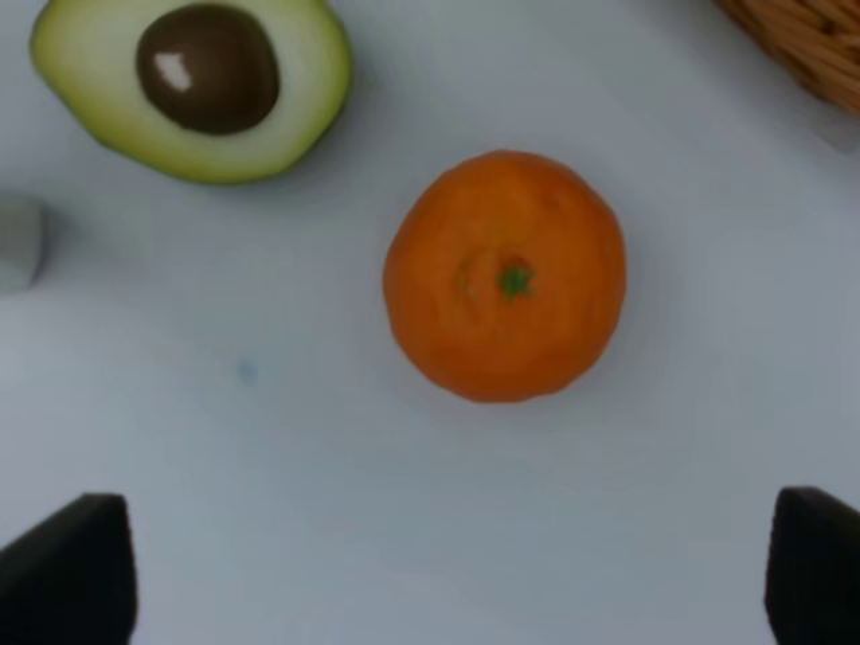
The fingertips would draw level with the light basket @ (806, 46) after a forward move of 14.5 centimeters.
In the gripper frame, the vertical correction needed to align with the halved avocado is 5.2 centimeters up.
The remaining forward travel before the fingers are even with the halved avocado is 12.6 centimeters.
